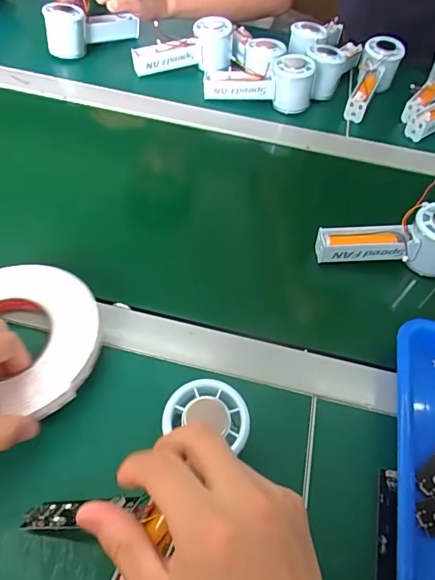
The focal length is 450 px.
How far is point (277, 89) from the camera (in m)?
0.608
